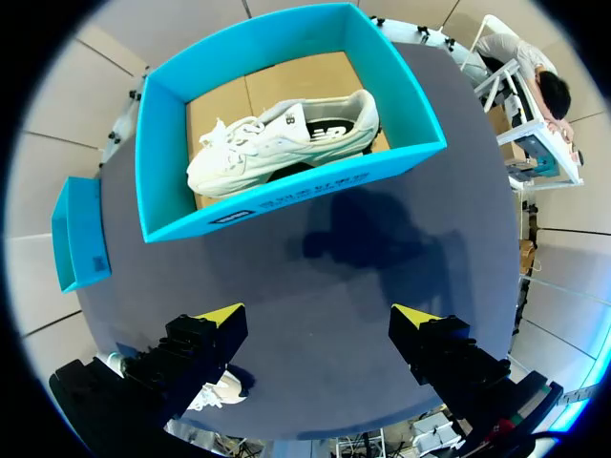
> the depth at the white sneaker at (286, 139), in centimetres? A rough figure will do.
19 centimetres.
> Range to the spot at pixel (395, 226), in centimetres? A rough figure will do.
31 centimetres.
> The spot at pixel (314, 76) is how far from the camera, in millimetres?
294 millimetres.
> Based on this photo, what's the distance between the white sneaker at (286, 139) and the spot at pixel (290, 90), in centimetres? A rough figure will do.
20 centimetres.
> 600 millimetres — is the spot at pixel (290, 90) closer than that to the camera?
Yep.
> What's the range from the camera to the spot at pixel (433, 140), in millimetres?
182 millimetres.
